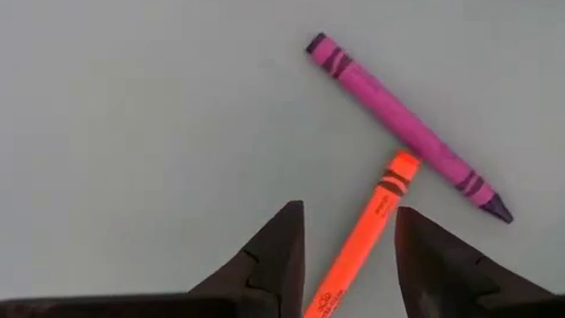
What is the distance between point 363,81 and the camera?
124 millimetres

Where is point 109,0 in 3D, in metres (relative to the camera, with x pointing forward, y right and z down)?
(0.132, -0.057, -0.053)

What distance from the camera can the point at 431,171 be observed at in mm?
131

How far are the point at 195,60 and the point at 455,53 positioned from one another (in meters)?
0.089

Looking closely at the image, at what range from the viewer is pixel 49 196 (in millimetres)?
139

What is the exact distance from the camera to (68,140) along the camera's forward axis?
13.7 centimetres

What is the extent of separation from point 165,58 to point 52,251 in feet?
0.260

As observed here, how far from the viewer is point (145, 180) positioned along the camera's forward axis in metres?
0.137

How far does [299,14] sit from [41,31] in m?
0.087

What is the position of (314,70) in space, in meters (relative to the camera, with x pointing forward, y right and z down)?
(0.130, 0.011, -0.030)

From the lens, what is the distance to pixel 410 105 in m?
0.129

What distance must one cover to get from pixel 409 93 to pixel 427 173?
1.13 inches

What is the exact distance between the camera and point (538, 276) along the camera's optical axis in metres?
0.132

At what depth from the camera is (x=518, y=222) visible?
13.1 cm

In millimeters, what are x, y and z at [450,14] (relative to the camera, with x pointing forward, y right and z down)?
(125, 58, -49)

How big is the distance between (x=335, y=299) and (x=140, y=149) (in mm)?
86

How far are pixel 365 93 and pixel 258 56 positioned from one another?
0.125 ft

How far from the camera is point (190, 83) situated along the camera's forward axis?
0.133 meters
